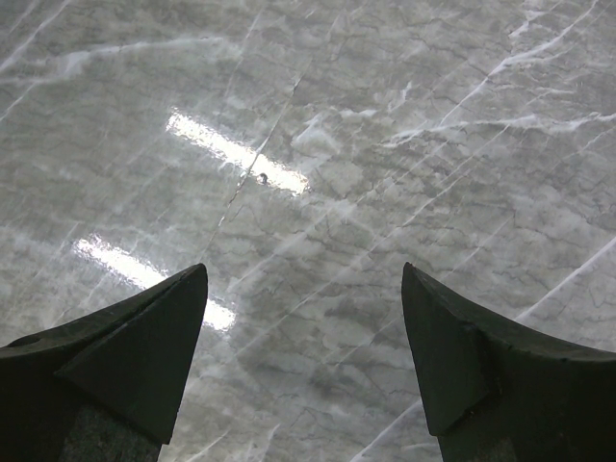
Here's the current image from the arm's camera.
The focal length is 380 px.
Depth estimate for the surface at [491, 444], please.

I'd estimate 2.9 inches.

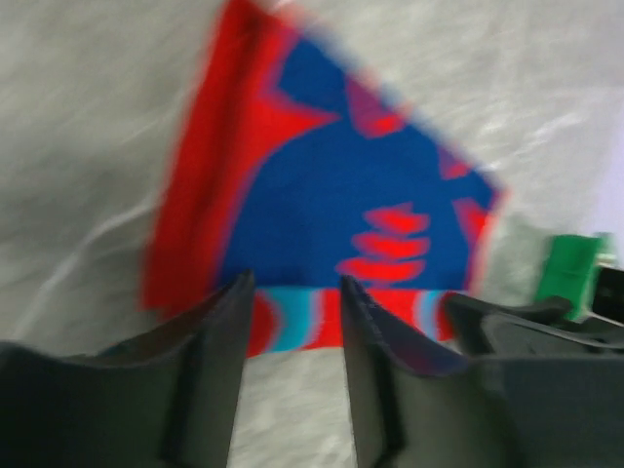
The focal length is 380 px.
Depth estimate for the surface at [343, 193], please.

I'd estimate 7.6 inches.

